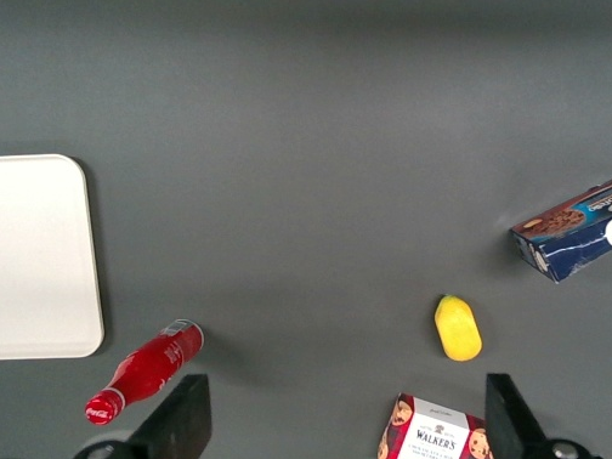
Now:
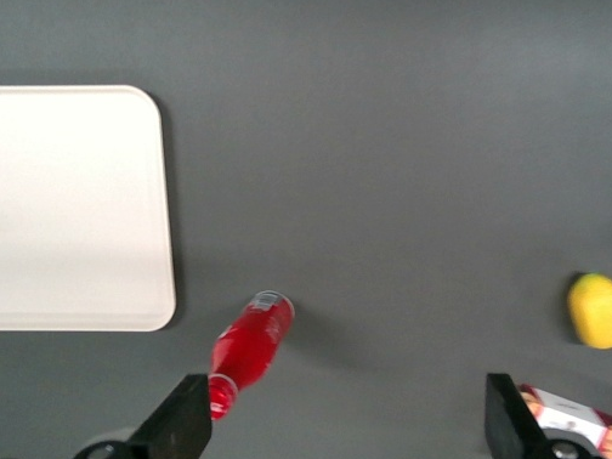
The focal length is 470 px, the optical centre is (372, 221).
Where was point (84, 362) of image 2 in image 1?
[27, 387]
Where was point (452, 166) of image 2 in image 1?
[327, 210]
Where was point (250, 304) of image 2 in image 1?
[161, 331]
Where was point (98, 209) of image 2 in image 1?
[36, 255]
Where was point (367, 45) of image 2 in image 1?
[250, 113]
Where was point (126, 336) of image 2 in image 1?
[63, 363]
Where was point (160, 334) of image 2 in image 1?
[91, 359]
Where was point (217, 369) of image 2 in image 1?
[112, 385]
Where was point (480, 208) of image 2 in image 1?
[353, 243]
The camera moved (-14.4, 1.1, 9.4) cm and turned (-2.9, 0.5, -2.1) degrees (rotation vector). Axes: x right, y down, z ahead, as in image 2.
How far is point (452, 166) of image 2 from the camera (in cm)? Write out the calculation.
Match in image 1: (327, 210)
Lens distortion: small
Corrected for the turn = (327, 210) rotated by (2.9, -0.5, 2.1) degrees = (324, 184)
Disparity in x = 324 − 452 = -128 px
Pixels from centre = 324 − 372 = -48 px
Depth = (focal length × move right − pixels from centre × move ahead) ÷ disparity = (470 × (-14.4) − (-48) × 9.4) ÷ (-128) = (-6768 − (-451.2)) ÷ (-128) = -6316.8 ÷ (-128) = 49.4 cm
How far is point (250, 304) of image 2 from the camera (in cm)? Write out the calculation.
Match in image 1: (161, 331)
Lens distortion: small
Corrected for the turn = (161, 331) rotated by (2.9, -0.5, 2.1) degrees = (155, 299)
Disparity in x = 155 − 250 = -95 px
Pixels from centre = 155 − 372 = -217 px
Depth = (focal length × move right − pixels from centre × move ahead) ÷ disparity = (470 × (-14.4) − (-217) × 9.4) ÷ (-95) = (-6768 − (-2039.8)) ÷ (-95) = -4728.2 ÷ (-95) = 49.8 cm
